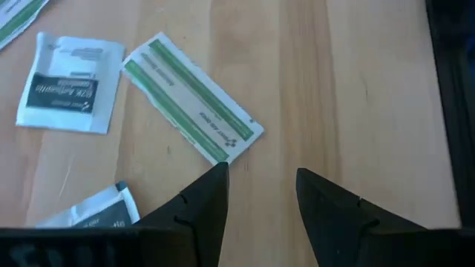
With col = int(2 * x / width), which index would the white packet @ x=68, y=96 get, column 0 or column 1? column 0
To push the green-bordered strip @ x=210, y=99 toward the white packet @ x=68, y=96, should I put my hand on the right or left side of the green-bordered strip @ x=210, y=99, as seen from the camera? right
